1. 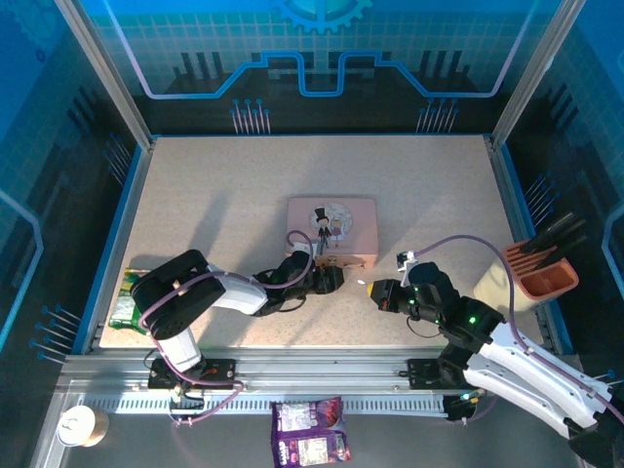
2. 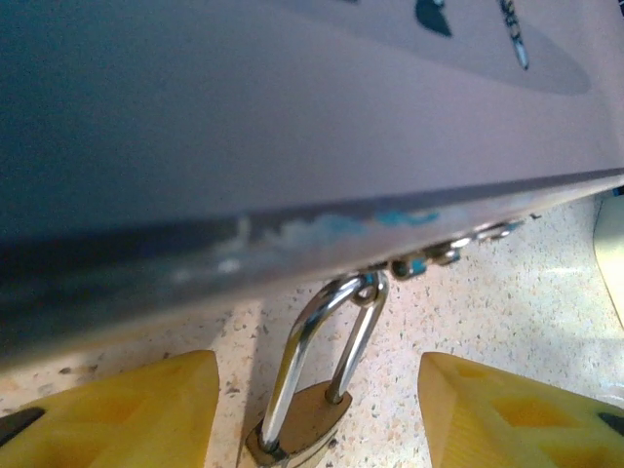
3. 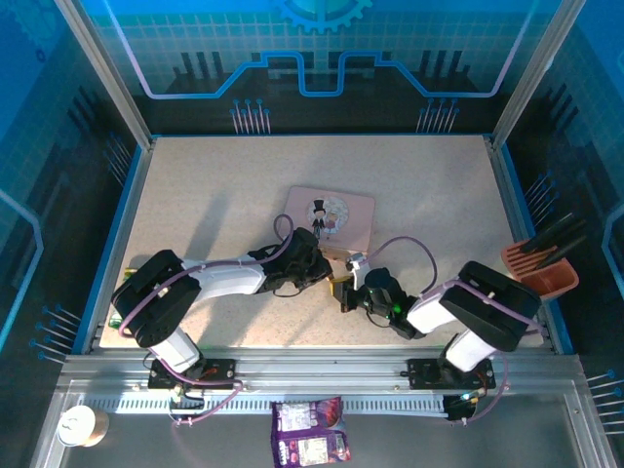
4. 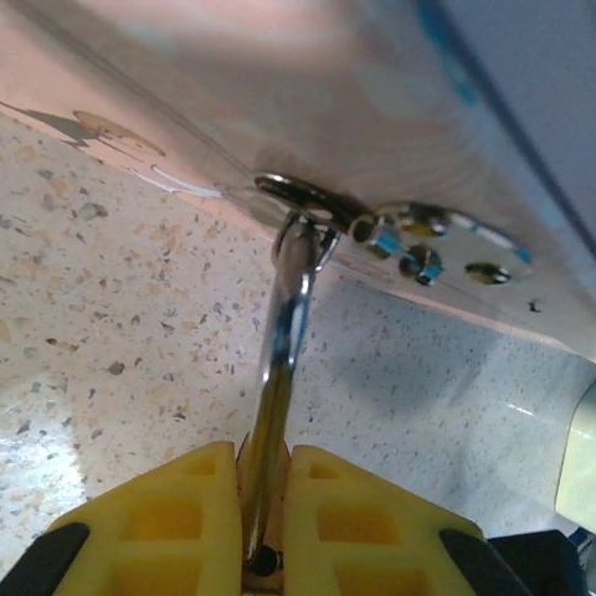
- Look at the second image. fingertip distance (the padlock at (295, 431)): 2.2 cm
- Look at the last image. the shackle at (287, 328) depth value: 7.1 cm
